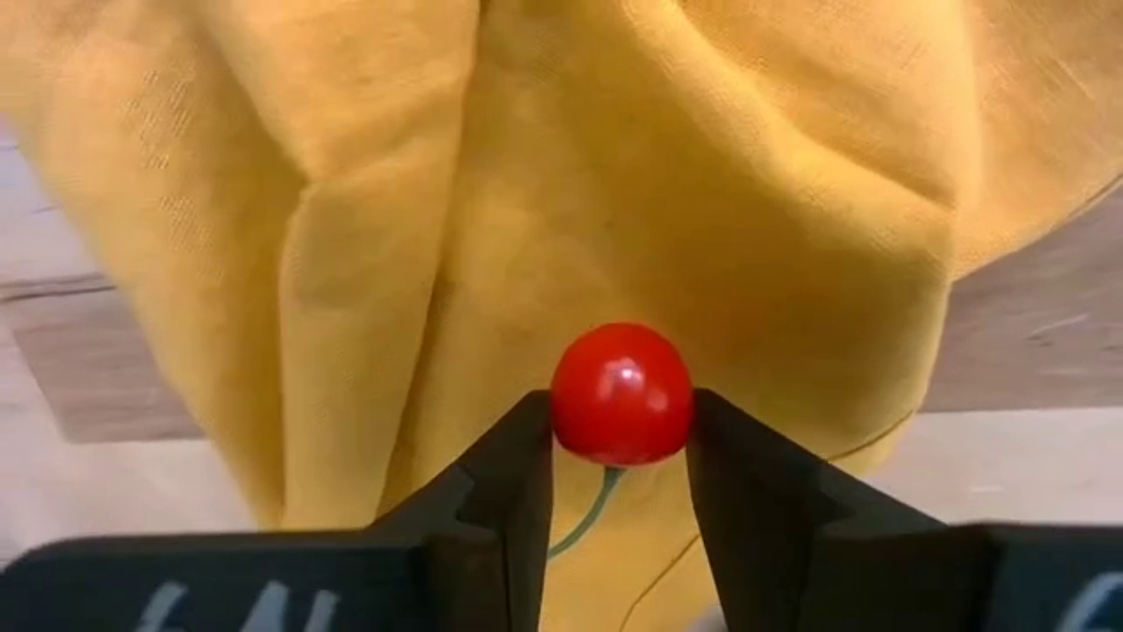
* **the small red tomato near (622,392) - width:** 2.4 cm.
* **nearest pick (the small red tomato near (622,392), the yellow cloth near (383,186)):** The yellow cloth.
